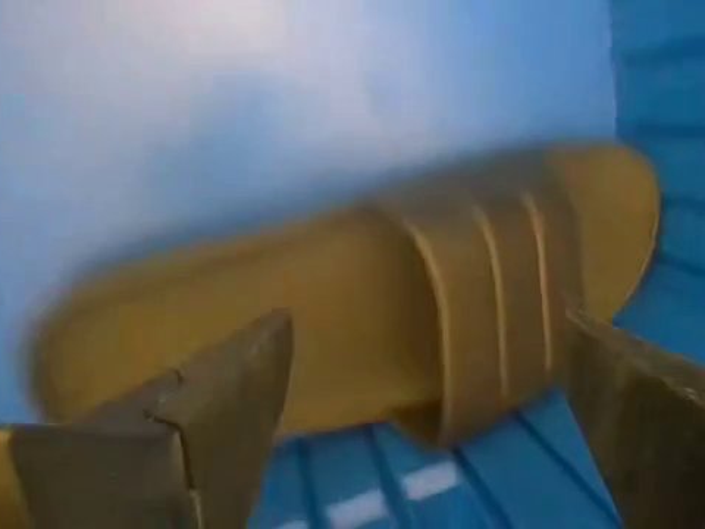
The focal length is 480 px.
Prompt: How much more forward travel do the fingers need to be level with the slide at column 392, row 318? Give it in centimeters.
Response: 6.4 centimeters

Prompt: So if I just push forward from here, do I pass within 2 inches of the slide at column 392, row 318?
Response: yes

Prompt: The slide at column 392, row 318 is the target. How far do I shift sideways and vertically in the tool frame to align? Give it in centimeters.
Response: left by 0.4 centimeters; down by 2.6 centimeters

